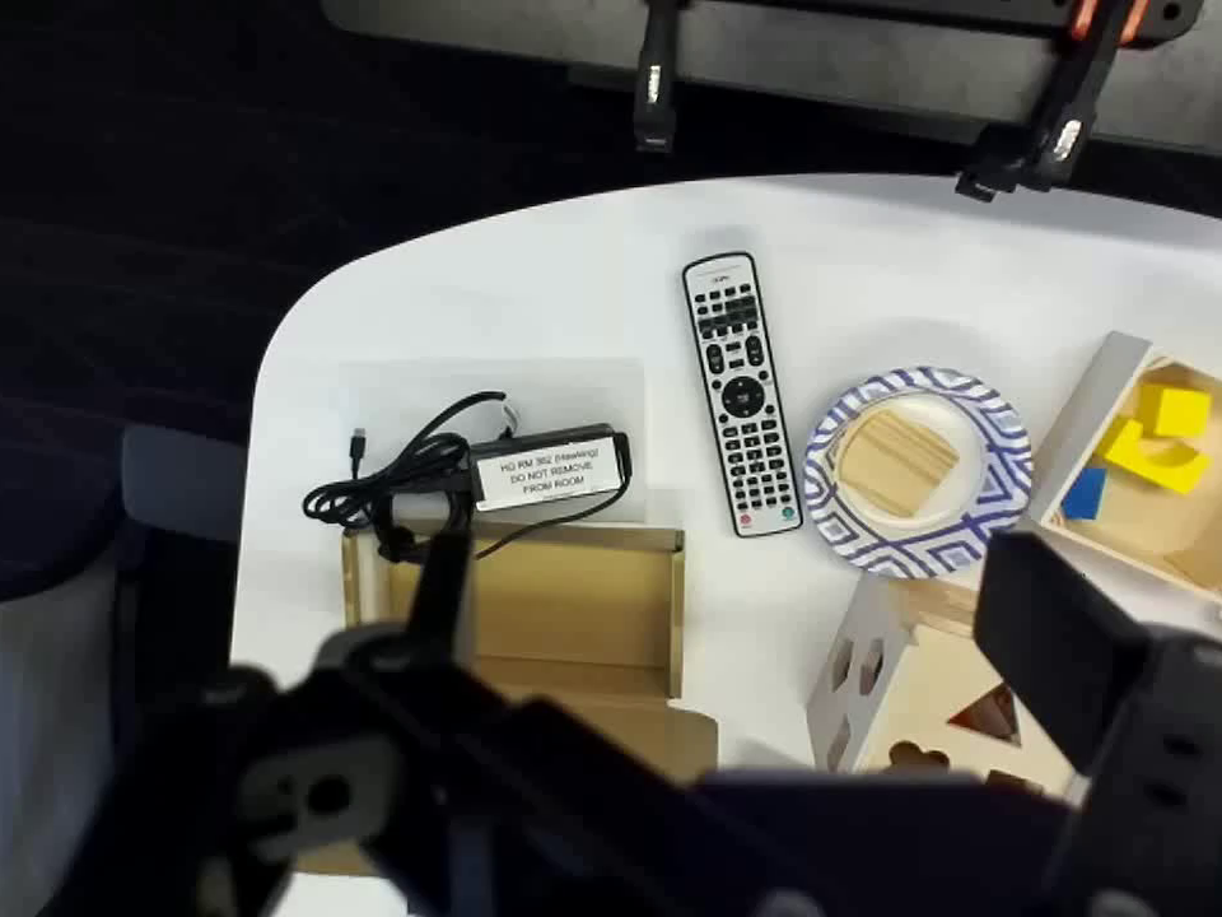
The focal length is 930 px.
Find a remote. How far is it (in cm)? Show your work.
Pixel: (721, 278)
Opposite edges: (715, 256), (773, 533)
Size in pixels = √((773 − 715)² + (533 − 256)²) = 283 px
Actual size ≈ 20.7 cm
Depth = focal length × actual size / size in pixels = 930 × 20.7 / 283 = 68.0 cm
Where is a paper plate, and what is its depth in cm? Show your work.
Pixel: (918, 545)
Opposite edges: (917, 368), (917, 577)
Size in pixels = 577 − 368 = 209 px
Actual size ≈ 15.2 cm
Depth = focal length × actual size / size in pixels = 930 × 15.2 / 209 = 67.6 cm
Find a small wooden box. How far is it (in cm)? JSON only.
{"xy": [1195, 536], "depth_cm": 65.9}
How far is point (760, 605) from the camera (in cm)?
72.6
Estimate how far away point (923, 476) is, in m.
0.68
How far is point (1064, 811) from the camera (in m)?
0.09
